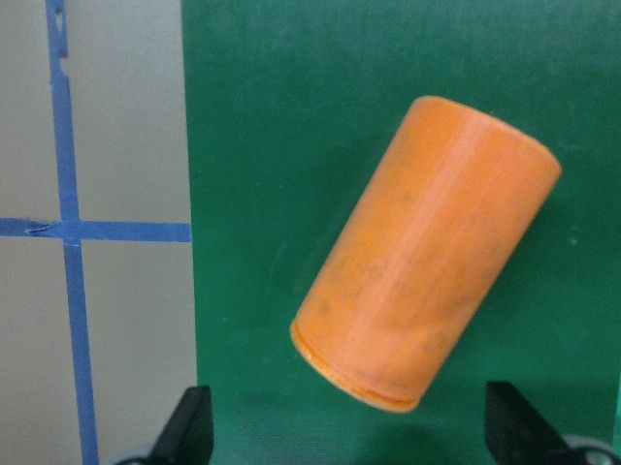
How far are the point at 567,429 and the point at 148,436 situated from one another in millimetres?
211

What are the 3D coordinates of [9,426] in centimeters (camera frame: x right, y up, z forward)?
(-17.8, -11.4, 26.3)

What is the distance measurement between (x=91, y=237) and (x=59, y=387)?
9.0cm

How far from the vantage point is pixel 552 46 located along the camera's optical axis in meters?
0.14

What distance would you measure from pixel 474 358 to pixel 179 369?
159 millimetres

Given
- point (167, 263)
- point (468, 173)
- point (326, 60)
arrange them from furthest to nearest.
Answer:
point (167, 263) → point (326, 60) → point (468, 173)

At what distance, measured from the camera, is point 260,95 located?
0.503 feet

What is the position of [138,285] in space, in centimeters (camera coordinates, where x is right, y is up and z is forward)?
(-9.3, -2.8, 24.1)

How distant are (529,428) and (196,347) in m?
0.11

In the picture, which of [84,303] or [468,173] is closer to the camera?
[468,173]

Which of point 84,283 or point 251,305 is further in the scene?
point 84,283

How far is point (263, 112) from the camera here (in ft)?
0.51

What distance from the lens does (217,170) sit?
0.16 metres

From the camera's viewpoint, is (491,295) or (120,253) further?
(120,253)

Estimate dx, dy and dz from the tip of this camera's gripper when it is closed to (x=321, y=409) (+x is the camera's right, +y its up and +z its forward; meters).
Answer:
(-0.008, -0.008, 0.006)

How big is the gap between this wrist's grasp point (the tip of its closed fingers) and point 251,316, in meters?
0.04

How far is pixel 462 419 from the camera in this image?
162 millimetres

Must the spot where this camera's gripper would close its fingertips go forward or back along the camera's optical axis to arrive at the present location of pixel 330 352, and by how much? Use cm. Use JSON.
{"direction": "back", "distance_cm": 3.1}

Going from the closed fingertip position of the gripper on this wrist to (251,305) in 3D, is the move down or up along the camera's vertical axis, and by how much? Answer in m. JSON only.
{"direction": "up", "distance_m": 0.031}

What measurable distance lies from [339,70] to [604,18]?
0.08 metres

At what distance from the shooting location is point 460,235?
4.74 inches

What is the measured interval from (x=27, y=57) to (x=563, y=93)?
24.5cm

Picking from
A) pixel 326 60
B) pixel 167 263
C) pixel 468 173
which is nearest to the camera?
pixel 468 173

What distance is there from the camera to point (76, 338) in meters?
0.25

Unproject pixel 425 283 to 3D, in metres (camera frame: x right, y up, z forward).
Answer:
(0.031, -0.014, 0.122)

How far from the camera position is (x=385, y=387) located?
0.13 meters

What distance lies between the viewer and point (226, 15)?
0.495ft
